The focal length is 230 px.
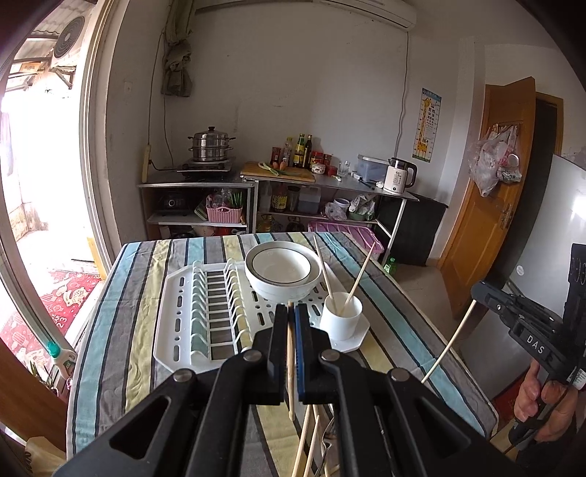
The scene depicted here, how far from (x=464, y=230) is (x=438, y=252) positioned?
0.421 m

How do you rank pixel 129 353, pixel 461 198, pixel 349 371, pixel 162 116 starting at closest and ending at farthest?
1. pixel 349 371
2. pixel 129 353
3. pixel 162 116
4. pixel 461 198

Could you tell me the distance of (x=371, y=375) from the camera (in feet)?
0.235

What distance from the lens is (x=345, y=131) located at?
4.987ft

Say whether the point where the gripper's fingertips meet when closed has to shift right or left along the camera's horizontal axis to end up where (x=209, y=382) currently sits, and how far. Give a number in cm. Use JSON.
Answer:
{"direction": "left", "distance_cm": 2.9}

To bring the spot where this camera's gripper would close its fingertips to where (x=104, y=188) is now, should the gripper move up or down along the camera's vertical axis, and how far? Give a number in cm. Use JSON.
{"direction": "up", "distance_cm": 36.0}

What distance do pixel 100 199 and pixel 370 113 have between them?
75.39 inches

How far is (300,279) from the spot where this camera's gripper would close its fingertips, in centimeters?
28.3

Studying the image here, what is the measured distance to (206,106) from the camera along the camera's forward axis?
1.312 metres

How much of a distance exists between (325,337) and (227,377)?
47 mm

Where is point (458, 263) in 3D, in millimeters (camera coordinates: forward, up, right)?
(1595, -100, 1508)

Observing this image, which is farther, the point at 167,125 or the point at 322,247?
the point at 167,125

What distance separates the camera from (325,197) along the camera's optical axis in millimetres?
1759

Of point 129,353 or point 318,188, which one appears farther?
point 318,188

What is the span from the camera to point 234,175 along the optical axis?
1317 mm

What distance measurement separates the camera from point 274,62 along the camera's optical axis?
3.940ft

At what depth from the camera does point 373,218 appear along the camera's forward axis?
1.784 m

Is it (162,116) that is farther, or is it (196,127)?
(196,127)

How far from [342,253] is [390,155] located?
1450 millimetres

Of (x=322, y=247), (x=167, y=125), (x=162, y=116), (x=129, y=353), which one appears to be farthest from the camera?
(x=167, y=125)

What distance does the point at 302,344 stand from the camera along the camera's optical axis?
0.281 feet

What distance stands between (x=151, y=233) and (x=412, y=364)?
5.232 feet

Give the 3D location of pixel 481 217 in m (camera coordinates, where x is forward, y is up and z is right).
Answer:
(1.317, 0.283, 1.550)

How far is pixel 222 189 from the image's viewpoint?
1298 millimetres

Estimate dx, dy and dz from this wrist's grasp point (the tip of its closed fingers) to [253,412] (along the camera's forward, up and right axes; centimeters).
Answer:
(12.8, -19.2, -5.1)

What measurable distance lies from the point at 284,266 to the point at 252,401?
415 mm

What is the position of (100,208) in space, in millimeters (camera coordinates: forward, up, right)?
(855, 227, -991)
